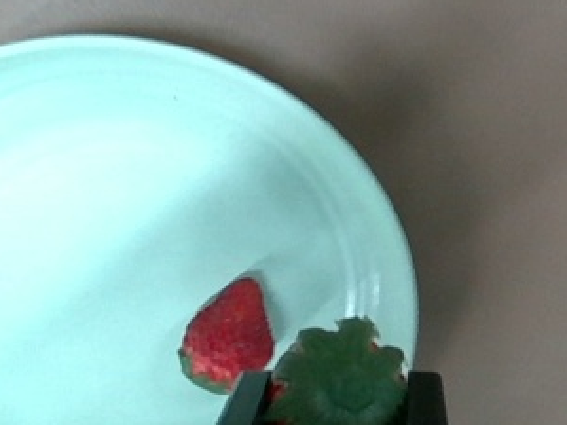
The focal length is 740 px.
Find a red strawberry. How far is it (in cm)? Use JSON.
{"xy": [228, 338], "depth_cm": 24.8}
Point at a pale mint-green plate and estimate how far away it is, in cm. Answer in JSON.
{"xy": [12, 238], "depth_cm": 24.7}
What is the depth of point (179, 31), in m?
0.24
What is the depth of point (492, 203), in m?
0.27
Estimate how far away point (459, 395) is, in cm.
29.4
